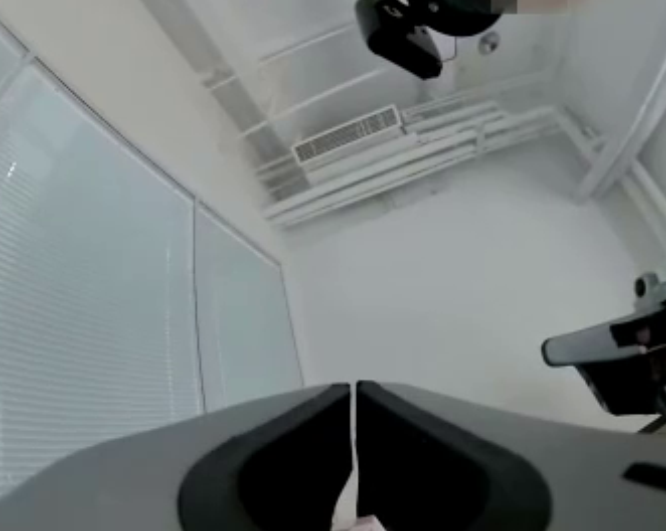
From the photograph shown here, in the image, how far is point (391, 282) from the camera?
8.393 feet

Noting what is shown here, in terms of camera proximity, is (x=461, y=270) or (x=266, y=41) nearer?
(x=266, y=41)

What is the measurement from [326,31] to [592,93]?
2326 millimetres

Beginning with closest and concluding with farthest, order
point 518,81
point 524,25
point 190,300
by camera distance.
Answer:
point 190,300, point 524,25, point 518,81

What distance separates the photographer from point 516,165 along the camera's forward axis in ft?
8.606

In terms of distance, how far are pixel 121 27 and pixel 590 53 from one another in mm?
3372

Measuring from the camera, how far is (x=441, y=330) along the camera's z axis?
7.458 feet

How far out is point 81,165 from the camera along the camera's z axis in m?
0.961

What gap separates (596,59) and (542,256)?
174.4 centimetres

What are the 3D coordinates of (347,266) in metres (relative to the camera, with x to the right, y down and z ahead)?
(0.126, 0.010, 2.745)

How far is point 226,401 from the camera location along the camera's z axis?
1381 millimetres

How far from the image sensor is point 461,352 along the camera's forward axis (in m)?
2.163

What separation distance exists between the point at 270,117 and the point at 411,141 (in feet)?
3.800

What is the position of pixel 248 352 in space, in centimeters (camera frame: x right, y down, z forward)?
(-49.0, 50.8, 171.3)

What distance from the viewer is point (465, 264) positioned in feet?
7.944

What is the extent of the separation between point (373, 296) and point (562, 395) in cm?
168.8

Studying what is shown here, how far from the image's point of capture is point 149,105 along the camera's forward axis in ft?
4.742

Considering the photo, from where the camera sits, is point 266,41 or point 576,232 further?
point 576,232

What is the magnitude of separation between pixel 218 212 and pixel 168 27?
56.02 inches

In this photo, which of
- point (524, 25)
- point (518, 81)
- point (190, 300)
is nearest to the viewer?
point (190, 300)

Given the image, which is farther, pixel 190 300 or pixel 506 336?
pixel 506 336

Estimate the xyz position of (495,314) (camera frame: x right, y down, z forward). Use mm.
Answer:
(1276, 404, 2188)

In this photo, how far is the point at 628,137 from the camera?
1455 mm
